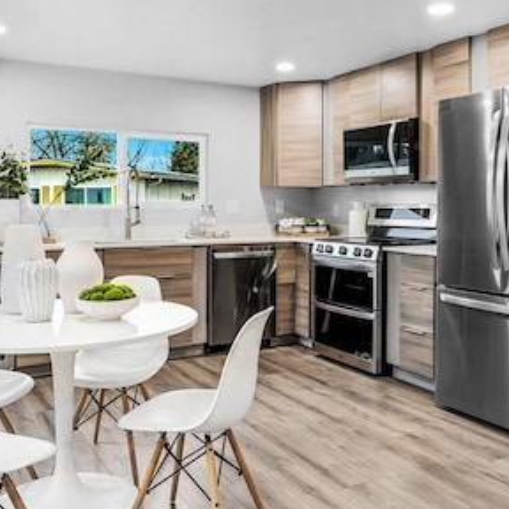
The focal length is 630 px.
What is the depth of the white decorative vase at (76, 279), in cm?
261.1
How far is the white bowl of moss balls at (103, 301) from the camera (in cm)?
239.1
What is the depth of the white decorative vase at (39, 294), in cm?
237.1
